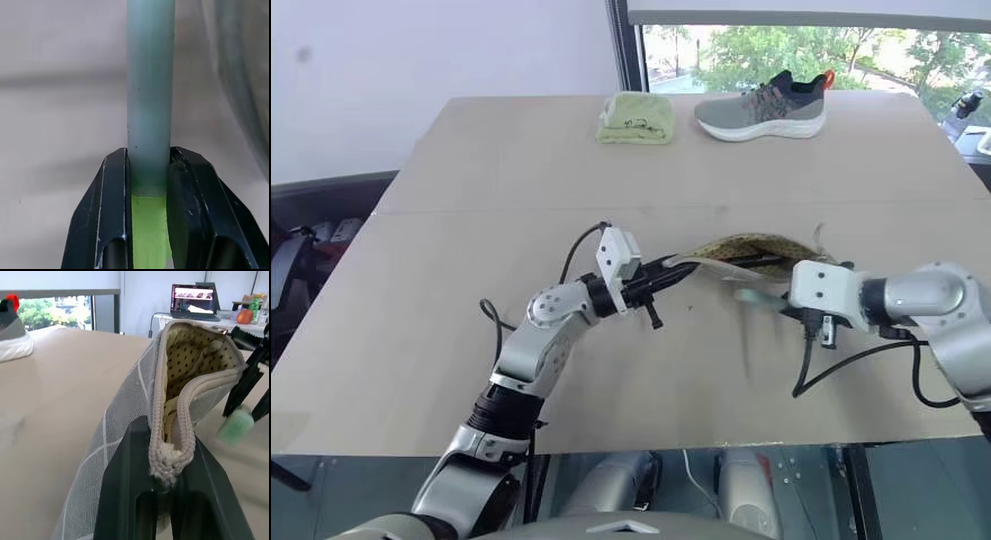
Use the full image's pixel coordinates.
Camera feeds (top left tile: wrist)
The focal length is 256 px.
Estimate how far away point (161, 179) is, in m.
0.086
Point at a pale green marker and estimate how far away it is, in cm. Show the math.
Pixel: (150, 74)
Edge pixels: (127, 125), (170, 125)
Size in pixels = 170 - 127 = 43 px
True size ≈ 1.4 cm
Distance from the camera = focal length × true size / size in pixels = 256 × 1.4 / 43 = 8.3 cm
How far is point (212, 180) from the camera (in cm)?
6.9
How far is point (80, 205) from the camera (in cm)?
6.6
